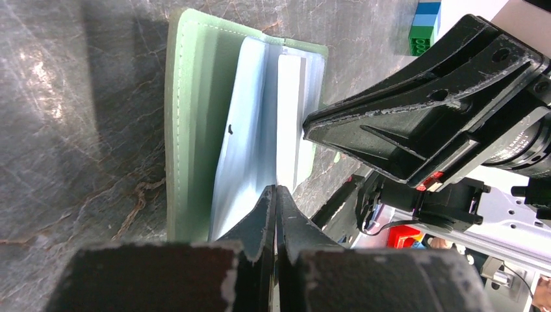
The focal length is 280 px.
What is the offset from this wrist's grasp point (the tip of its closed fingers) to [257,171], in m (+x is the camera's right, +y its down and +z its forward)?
(-0.011, -0.010, 0.013)

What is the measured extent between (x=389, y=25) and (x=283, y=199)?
30.9 cm

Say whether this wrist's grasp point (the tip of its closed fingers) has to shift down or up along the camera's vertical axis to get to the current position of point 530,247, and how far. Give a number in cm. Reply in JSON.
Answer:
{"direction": "down", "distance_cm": 18.9}

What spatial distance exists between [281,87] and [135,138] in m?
0.083

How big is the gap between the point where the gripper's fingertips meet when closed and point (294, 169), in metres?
0.043

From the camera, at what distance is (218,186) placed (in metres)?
0.132

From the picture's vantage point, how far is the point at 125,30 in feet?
0.303

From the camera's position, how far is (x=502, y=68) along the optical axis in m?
0.142

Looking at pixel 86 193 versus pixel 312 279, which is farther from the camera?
pixel 86 193

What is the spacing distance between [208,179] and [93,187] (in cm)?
4.9

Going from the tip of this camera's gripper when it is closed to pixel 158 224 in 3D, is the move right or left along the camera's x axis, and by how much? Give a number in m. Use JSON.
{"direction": "left", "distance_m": 0.052}

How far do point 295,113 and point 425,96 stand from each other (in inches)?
2.94

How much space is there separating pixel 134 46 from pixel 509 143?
20.1 centimetres

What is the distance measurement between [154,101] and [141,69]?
13 millimetres

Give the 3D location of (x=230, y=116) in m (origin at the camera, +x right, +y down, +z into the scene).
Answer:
(-0.023, -0.019, 0.131)

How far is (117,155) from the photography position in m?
0.101

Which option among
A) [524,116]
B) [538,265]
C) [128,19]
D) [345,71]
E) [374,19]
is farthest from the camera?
[538,265]

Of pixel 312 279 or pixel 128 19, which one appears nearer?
pixel 312 279

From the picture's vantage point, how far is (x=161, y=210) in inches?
4.86

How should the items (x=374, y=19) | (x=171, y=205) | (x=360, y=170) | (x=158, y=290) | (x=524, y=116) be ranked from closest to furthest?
(x=158, y=290), (x=171, y=205), (x=524, y=116), (x=374, y=19), (x=360, y=170)

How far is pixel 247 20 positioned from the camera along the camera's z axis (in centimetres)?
13.8

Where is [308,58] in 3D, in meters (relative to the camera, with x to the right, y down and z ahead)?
(0.018, -0.062, 0.176)

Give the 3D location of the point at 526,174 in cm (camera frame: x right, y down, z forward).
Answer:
(19.1, 1.3, 21.6)

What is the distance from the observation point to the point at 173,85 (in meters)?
0.104

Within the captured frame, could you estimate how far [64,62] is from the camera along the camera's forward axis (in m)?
0.081

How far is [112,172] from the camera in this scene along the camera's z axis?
0.331ft

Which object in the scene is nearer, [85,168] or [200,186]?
[85,168]
